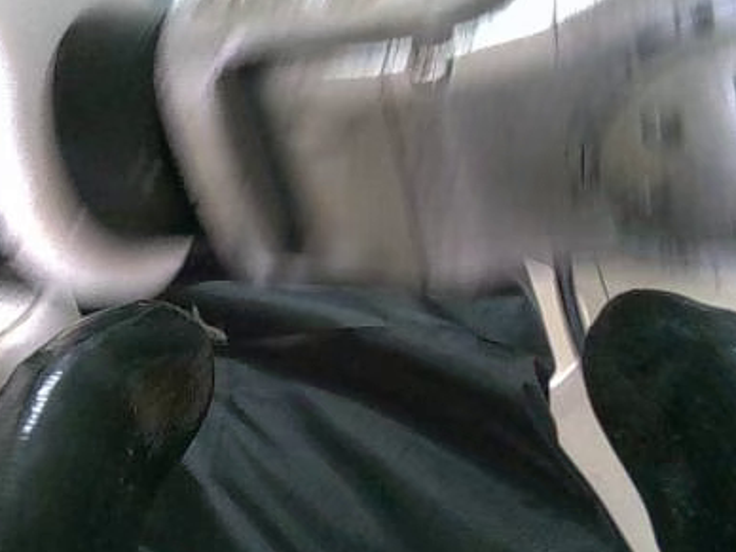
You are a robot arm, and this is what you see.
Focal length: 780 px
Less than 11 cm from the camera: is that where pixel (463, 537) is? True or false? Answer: False.
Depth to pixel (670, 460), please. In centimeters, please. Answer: 8.0 cm.
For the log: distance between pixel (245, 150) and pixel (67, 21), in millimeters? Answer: 29 mm.
